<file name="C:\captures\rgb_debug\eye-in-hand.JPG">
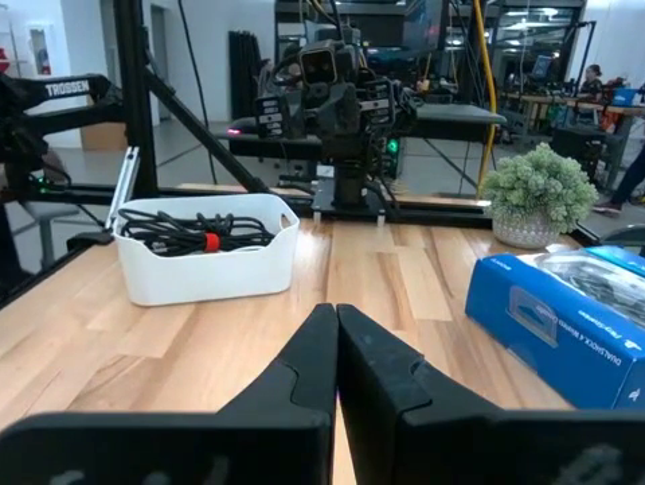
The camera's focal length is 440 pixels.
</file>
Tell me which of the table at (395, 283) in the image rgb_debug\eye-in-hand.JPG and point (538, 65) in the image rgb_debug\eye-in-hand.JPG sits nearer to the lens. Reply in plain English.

Between point (538, 65) in the image rgb_debug\eye-in-hand.JPG and the table at (395, 283) in the image rgb_debug\eye-in-hand.JPG, the nearer to the camera turns out to be the table at (395, 283) in the image rgb_debug\eye-in-hand.JPG.

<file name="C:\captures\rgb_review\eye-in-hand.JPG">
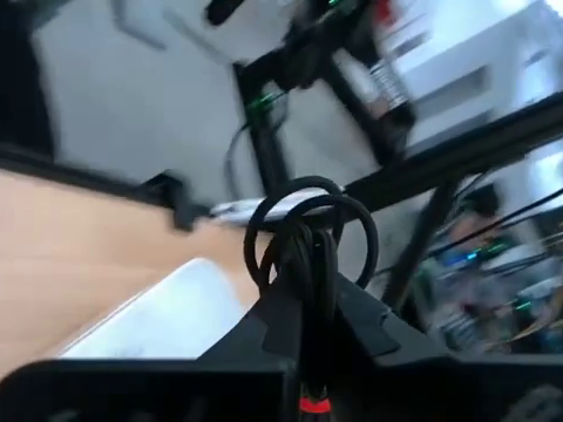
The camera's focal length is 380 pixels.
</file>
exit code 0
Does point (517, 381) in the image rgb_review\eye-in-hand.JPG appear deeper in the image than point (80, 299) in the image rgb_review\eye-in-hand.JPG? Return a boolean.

False

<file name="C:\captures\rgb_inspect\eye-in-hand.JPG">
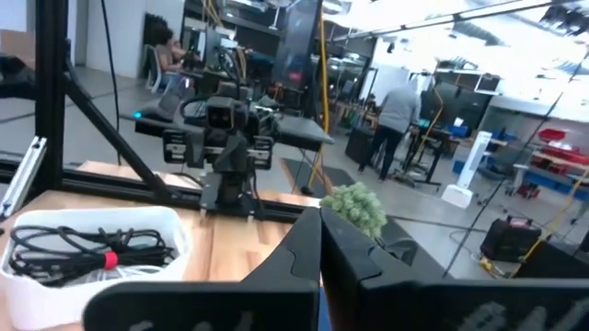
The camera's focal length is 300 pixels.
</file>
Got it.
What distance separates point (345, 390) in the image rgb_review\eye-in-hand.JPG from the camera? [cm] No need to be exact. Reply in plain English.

The distance from the camera to point (345, 390) in the image rgb_review\eye-in-hand.JPG is 8 cm.

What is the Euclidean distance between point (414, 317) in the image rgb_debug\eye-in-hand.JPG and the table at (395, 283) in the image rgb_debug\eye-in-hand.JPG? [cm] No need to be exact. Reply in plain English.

Measured point to point, point (414, 317) in the image rgb_debug\eye-in-hand.JPG and the table at (395, 283) in the image rgb_debug\eye-in-hand.JPG are 8 cm apart.

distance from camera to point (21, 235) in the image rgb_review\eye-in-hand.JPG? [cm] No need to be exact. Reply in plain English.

The camera's distance to point (21, 235) in the image rgb_review\eye-in-hand.JPG comes out to 23 cm.

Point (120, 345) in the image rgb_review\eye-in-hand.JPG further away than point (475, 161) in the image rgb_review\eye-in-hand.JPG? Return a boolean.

False

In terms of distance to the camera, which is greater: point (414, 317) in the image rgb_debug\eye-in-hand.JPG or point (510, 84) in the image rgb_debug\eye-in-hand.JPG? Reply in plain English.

Checking point (414, 317) in the image rgb_debug\eye-in-hand.JPG against point (510, 84) in the image rgb_debug\eye-in-hand.JPG, the farther from the camera turns out to be point (510, 84) in the image rgb_debug\eye-in-hand.JPG.

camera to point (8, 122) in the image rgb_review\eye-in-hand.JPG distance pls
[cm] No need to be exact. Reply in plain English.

The depth of point (8, 122) in the image rgb_review\eye-in-hand.JPG is 25 cm.

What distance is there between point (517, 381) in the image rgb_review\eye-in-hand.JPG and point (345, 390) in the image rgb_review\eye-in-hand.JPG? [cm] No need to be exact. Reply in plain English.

From point (517, 381) in the image rgb_review\eye-in-hand.JPG to point (345, 390) in the image rgb_review\eye-in-hand.JPG it is 5 cm.

